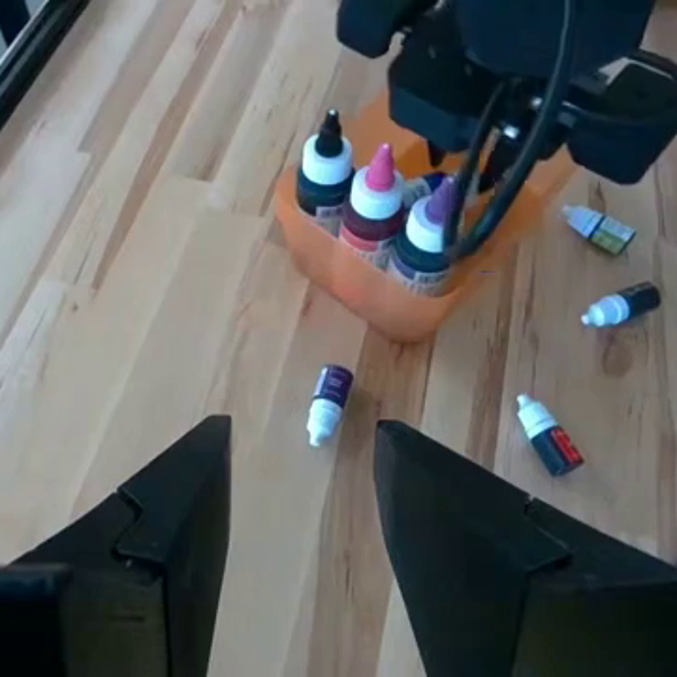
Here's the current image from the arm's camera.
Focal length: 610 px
Q1. If the image were rotated by two quarter turns, would the bottle located at (632, 301) sit on the left or right?
A1. left

Q2. If the arm jogs its gripper a bit to the right in the camera image, does that move it away from or toward the bottle located at (632, 301)?
A2. toward

